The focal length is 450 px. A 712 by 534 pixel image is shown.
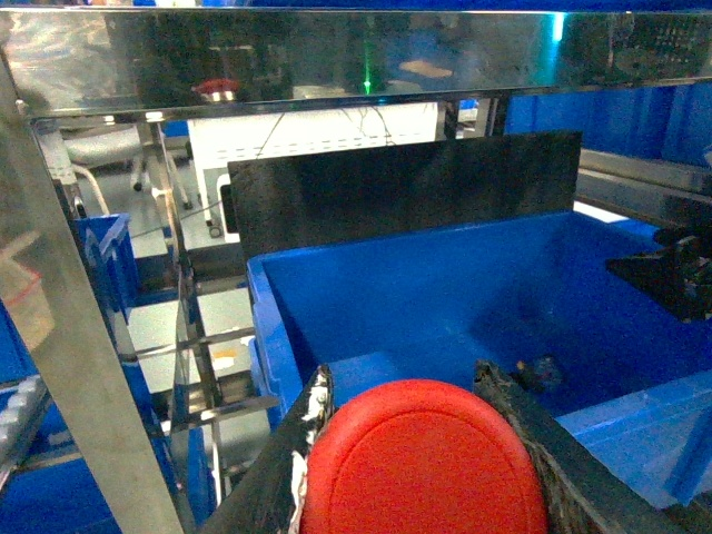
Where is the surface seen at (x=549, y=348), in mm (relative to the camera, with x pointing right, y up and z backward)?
(247, -98, -615)

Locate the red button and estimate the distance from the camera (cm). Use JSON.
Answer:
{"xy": [422, 467], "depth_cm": 6.8}

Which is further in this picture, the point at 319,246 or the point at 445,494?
the point at 319,246

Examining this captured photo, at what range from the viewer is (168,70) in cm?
17.6

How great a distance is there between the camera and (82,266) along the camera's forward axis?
0.667ft

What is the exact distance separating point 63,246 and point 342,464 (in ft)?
0.624

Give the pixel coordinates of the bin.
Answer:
(334, 285)

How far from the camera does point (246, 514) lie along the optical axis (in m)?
0.060

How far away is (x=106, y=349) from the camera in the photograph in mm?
228

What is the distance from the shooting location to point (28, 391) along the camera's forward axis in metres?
0.597

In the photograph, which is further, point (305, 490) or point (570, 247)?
point (570, 247)

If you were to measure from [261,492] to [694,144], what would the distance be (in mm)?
931

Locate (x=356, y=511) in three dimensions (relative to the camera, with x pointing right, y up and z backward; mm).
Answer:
(-2, -34, -66)

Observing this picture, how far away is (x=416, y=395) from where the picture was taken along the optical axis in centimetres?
6.8

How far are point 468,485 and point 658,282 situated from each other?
1.139 ft

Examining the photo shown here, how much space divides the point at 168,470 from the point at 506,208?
503mm

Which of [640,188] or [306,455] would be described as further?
[640,188]

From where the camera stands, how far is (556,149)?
61.2cm

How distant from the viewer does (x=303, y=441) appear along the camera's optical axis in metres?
0.072
